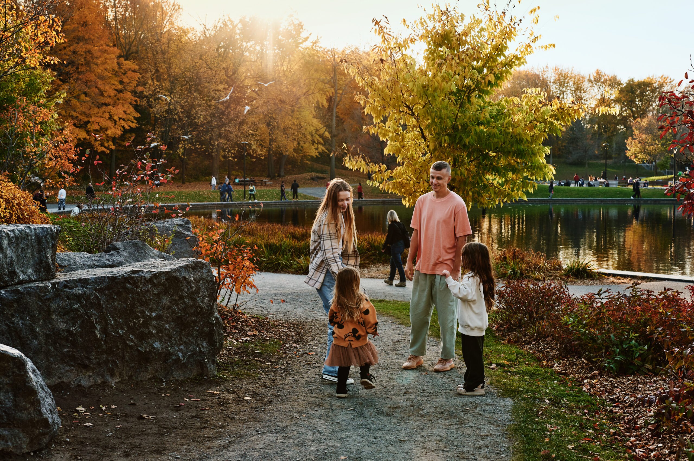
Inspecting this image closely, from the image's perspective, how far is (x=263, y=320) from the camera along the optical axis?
24.7 feet

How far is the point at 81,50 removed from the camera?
36250mm

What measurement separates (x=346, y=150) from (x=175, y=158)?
42.4 metres

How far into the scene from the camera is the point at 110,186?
1107 cm

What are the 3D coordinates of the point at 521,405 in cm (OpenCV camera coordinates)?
(149, 150, 466)

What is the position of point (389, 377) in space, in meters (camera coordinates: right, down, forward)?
(0.42, 1.47, 5.43)

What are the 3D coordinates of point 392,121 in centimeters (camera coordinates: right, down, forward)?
(82, -197, 984)

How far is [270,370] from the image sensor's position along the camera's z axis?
564cm

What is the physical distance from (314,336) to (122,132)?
38198 millimetres

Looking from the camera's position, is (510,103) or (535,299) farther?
(510,103)

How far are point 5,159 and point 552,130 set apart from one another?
50.3ft

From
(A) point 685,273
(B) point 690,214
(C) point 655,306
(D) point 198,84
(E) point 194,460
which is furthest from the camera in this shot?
(D) point 198,84

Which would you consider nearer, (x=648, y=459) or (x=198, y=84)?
(x=648, y=459)

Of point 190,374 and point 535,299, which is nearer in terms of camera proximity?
point 190,374

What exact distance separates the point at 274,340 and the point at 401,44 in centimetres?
575

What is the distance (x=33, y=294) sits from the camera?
13.7 feet

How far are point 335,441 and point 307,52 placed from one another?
165 feet

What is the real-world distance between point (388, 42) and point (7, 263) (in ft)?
24.1

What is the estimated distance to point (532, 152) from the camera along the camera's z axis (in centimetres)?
951

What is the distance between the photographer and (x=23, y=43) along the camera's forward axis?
12.2 m

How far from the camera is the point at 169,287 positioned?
16.1ft

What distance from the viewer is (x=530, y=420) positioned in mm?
4316

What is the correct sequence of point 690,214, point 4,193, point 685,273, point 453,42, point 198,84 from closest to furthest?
point 690,214
point 4,193
point 453,42
point 685,273
point 198,84
